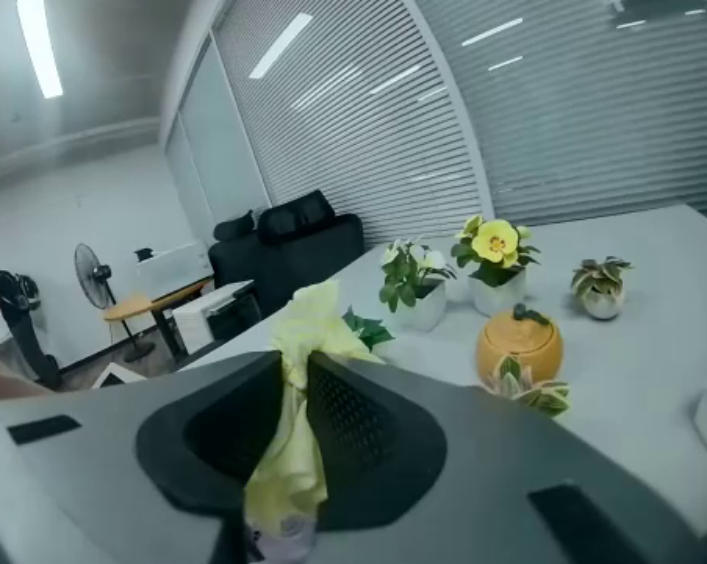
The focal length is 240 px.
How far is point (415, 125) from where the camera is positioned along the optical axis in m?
0.681

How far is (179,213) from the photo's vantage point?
2.633m

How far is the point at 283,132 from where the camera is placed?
99.9 cm

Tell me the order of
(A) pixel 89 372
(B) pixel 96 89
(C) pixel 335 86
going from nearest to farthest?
(C) pixel 335 86 → (B) pixel 96 89 → (A) pixel 89 372

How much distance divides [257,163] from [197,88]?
1.092m

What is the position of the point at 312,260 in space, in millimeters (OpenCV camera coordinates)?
(-169, -88, 963)

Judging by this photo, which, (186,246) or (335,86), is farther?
(186,246)

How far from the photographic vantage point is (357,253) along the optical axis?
931 millimetres

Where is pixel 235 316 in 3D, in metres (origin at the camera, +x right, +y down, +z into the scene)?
(-0.543, 0.179, 1.027)

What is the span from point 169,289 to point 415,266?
1.476m

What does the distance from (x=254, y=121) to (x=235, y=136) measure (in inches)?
11.08

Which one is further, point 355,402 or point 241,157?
point 241,157

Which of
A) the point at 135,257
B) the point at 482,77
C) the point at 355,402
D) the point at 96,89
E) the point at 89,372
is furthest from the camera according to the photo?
the point at 135,257

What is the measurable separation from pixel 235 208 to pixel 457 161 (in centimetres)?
161.6

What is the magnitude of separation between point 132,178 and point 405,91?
3.566 meters

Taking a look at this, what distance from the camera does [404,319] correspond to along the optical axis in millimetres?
396

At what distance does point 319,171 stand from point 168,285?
115.2 centimetres

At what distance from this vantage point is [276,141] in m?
1.060

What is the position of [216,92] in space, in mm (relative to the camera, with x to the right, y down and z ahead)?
(-925, -1346, 1146)

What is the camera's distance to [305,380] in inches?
4.38

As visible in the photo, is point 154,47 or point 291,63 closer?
point 291,63

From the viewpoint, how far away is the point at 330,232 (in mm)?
951

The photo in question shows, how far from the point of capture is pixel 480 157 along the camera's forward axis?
24.73 inches
